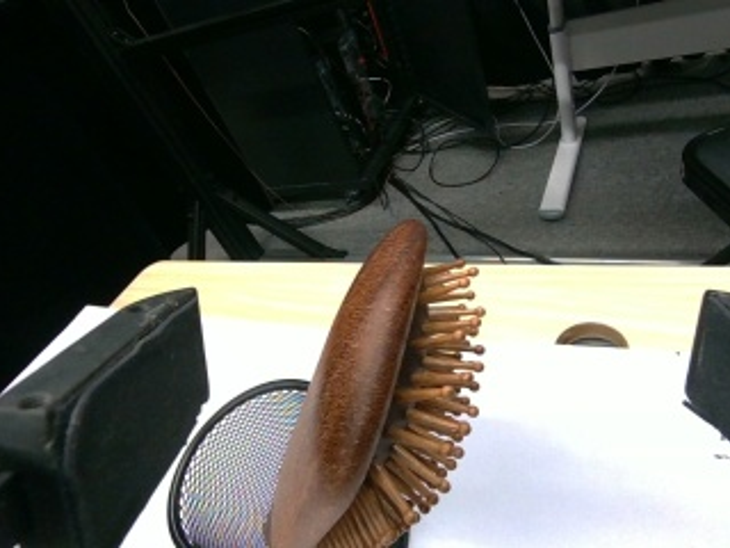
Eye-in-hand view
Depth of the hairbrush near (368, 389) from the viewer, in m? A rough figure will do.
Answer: 0.11
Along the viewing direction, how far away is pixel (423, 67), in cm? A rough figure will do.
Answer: 185
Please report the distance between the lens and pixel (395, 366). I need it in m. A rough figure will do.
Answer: 0.11
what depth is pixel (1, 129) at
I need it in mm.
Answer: 1212
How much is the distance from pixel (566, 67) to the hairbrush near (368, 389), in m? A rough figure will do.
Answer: 1.57
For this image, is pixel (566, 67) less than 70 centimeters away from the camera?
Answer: No
